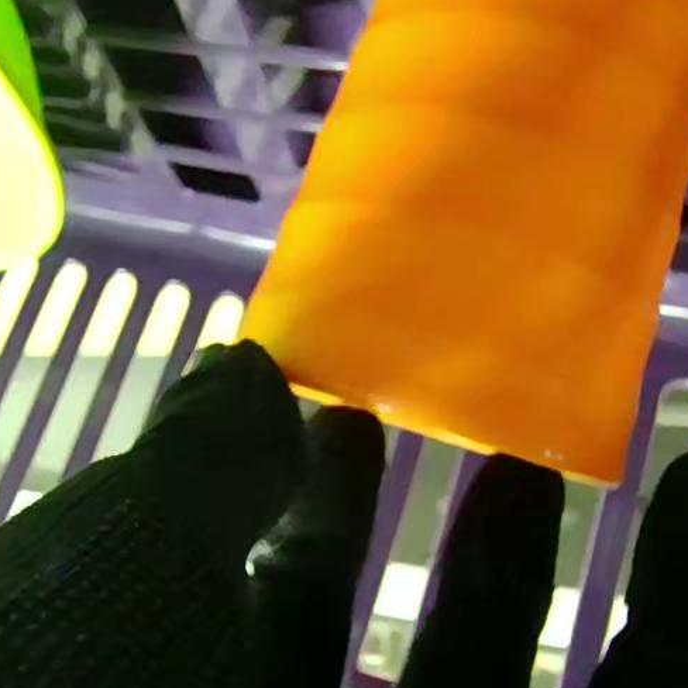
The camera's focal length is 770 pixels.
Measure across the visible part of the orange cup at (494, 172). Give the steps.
Real size ≈ 6.1 cm
Edges: (322, 130), (680, 219)
Size in pixels = √((680 - 322)² + (219 - 130)²) = 369 px
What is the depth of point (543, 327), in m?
0.116
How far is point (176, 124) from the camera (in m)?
0.214
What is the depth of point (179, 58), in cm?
19.0
